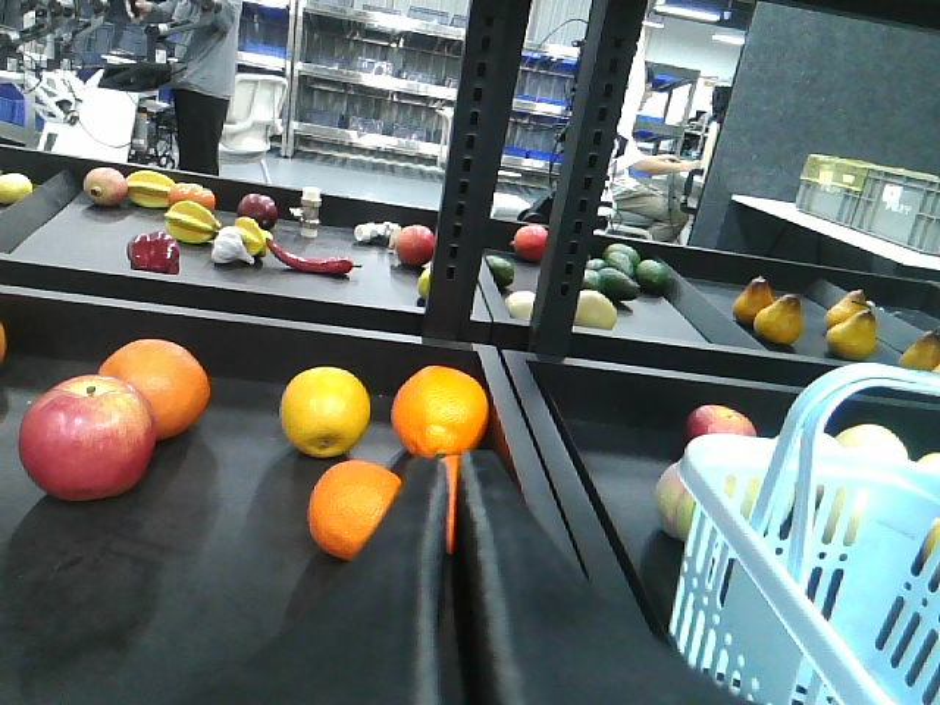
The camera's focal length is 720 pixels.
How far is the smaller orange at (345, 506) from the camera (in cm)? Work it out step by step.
Real span ≈ 7.2 cm
Endpoints: (319, 547), (375, 463)
Span in pixels = √((375 − 319)² + (547 − 463)²) = 101 px
Distance from the camera = focal length × real span / span in pixels = 720 × 7.2 / 101 = 51.3 cm
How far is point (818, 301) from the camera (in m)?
1.641
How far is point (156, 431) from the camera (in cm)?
58.6
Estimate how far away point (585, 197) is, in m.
0.799
